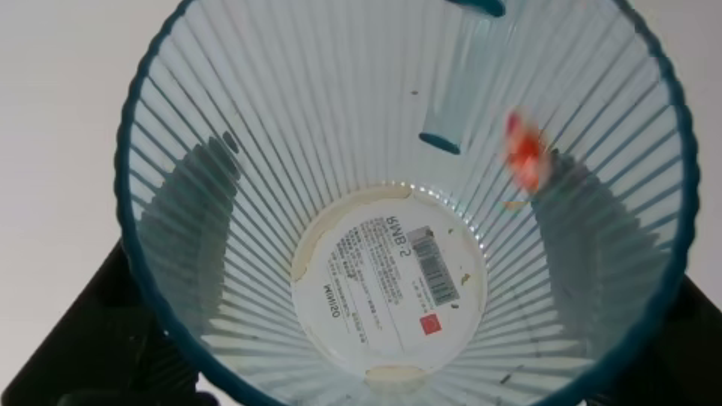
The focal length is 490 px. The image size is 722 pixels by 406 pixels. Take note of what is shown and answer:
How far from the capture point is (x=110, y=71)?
306 mm

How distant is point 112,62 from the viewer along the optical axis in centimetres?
30.6

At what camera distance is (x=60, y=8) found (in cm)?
31.2

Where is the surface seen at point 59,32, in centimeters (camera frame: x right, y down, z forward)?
(-20.3, -11.5, 31.0)

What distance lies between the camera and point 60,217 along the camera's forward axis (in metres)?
0.30

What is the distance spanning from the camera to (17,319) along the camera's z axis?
0.960 feet

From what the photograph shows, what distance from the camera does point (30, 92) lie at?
306 millimetres

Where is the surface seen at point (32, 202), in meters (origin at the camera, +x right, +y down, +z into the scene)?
(-0.211, 0.000, 0.299)

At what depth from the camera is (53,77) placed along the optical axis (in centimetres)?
30.7

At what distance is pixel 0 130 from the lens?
0.30 m

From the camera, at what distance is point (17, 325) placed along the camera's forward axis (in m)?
0.29
